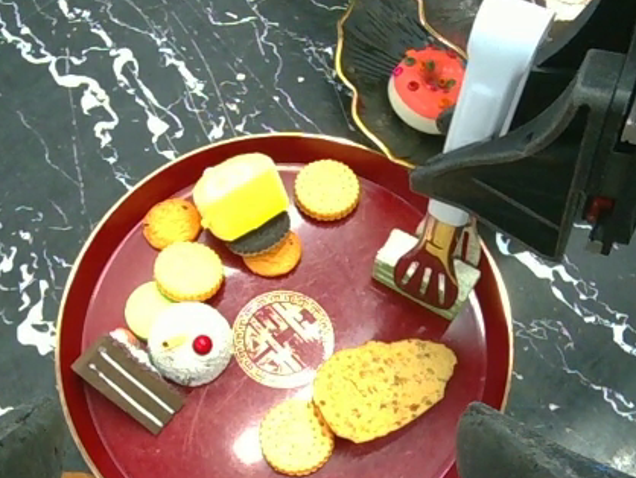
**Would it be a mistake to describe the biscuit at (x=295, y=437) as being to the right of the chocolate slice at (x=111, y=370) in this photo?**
No

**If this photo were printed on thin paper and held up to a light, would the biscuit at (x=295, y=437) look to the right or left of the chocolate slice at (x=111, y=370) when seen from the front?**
Right

